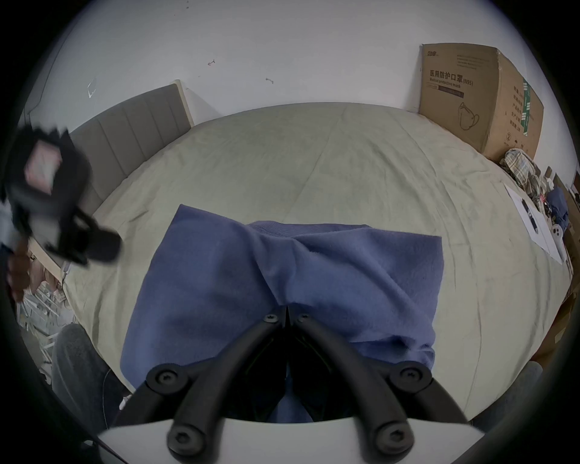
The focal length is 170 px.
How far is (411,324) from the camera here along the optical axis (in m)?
0.091

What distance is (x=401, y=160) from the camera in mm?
260

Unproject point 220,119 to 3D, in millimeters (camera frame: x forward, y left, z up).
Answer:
(798, 398, 649)

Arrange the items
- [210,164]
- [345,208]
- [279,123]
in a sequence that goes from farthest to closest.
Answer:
[279,123]
[210,164]
[345,208]

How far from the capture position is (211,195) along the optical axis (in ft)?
0.805

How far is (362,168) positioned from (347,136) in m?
0.161

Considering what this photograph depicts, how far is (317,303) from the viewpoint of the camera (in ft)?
0.364

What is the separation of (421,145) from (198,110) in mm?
1253

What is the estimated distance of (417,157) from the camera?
0.268 meters

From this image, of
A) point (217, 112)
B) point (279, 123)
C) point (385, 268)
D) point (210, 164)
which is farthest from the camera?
point (217, 112)

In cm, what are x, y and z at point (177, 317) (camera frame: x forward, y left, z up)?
(10.5, 8.8, -6.6)

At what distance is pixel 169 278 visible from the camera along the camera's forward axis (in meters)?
0.124

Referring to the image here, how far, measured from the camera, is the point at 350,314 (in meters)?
0.103

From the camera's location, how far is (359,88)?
2.299 feet

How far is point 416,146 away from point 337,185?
28.7cm

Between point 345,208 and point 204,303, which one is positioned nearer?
point 204,303

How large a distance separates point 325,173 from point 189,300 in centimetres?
23.3

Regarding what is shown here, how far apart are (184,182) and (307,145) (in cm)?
26.4

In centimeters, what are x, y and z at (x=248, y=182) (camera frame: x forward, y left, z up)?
(25.4, 6.5, 7.7)

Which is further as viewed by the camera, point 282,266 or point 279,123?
point 279,123

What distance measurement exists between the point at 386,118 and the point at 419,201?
20.74 inches

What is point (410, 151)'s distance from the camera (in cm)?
28.6

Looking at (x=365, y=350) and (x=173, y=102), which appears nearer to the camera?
(x=365, y=350)
